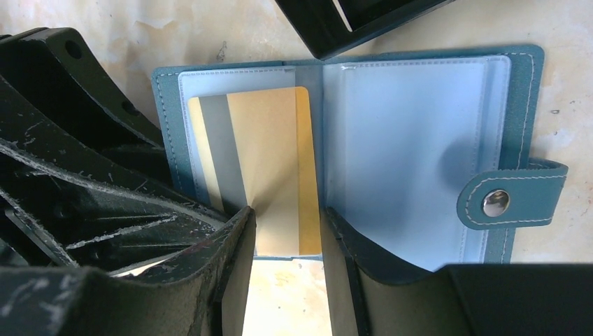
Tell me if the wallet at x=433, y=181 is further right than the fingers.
yes

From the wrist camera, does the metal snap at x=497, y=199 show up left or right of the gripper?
right

